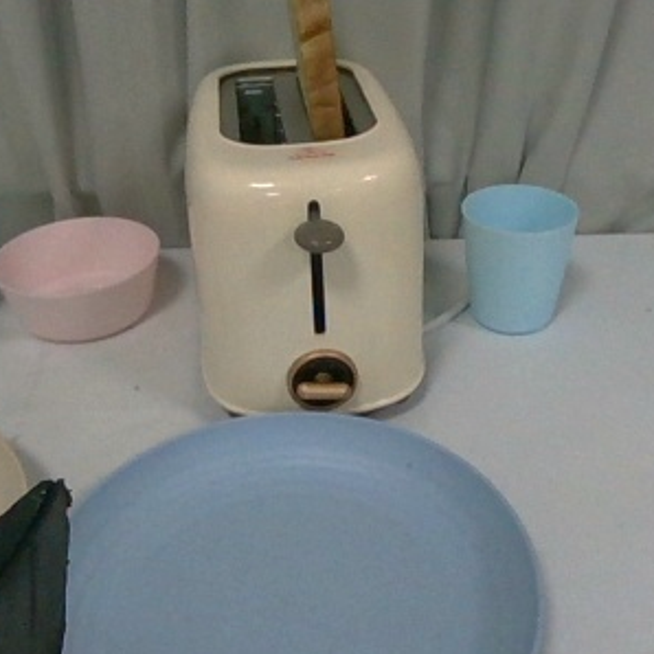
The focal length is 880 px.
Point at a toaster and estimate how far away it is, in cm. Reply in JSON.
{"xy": [306, 224], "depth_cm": 43.4}
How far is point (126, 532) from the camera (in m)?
0.44
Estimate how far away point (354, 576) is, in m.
0.41
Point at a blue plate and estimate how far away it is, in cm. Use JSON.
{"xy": [306, 602], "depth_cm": 40.3}
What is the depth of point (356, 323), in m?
0.48
